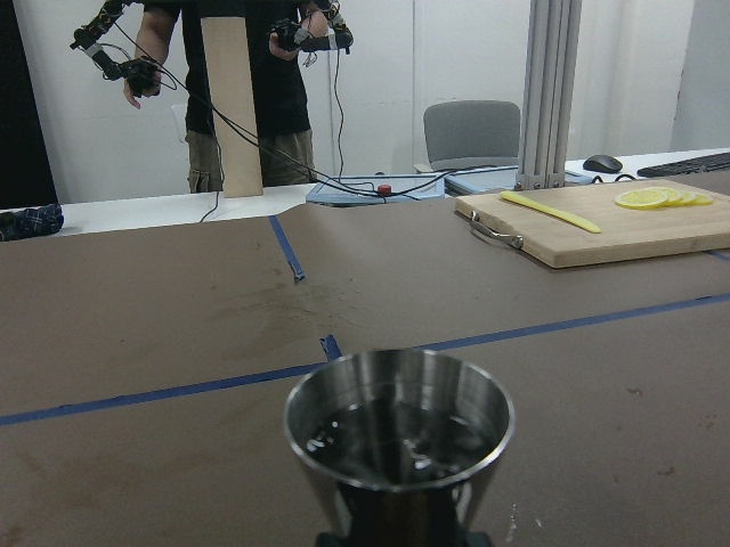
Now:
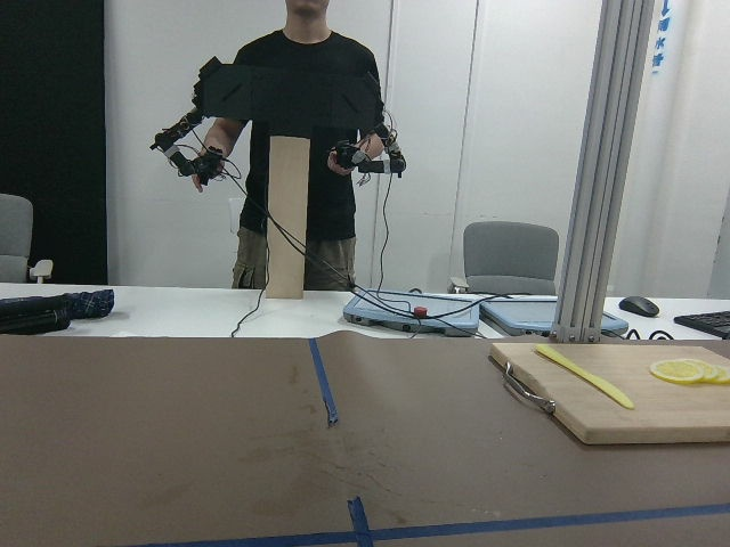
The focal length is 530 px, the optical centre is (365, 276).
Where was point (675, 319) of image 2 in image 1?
[639, 172]
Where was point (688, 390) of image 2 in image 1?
[653, 213]
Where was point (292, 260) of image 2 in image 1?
[246, 153]
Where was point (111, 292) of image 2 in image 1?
[57, 206]
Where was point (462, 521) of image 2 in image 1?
[436, 341]
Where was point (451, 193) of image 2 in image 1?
[406, 77]
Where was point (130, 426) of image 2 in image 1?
[87, 306]
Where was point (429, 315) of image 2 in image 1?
[394, 191]
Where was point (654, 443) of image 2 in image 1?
[621, 261]
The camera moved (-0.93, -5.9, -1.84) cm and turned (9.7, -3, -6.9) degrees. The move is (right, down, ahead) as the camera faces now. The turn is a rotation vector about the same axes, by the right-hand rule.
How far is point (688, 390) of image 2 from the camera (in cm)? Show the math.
In image 1: (653, 213)
Lens distortion: small
Without the rotation = (653, 213) rotated by (-9.7, 3, 6.9) degrees = (690, 340)
Shift in y = 340 - 390 = -50 px
Pixels from centre = 340 - 276 = 64 px
Depth = (focal length * move down - pixels from centre * move ahead) / shift = (530 * (-5.9) - 64 * (-1.84)) / (-50) = (-3127 - (-117.76)) / (-50) = -3009.24 / (-50) = 60.2 cm
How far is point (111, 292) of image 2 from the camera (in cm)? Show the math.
In image 1: (57, 206)
Lens distortion: small
Without the rotation = (57, 206) rotated by (-9.7, 3, 6.9) degrees = (102, 263)
Shift in y = 263 - 292 = -29 px
Pixels from centre = 263 - 276 = -13 px
Depth = (focal length * move down - pixels from centre * move ahead) / shift = (530 * (-5.9) - (-13) * (-1.84)) / (-29) = (-3127 - 23.92) / (-29) = -3150.92 / (-29) = 108.7 cm
